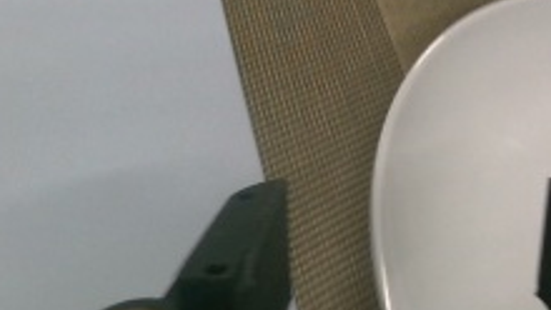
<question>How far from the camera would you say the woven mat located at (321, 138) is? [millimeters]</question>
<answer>170 millimeters.</answer>
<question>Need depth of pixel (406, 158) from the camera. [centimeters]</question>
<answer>16.1 centimeters.</answer>
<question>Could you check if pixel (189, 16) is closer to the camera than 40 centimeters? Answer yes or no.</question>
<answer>Yes.</answer>
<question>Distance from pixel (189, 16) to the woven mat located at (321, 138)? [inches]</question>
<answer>2.4 inches.</answer>
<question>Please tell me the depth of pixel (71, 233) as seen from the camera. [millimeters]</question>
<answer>149 millimeters.</answer>
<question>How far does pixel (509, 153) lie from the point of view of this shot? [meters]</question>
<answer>0.171 meters.</answer>
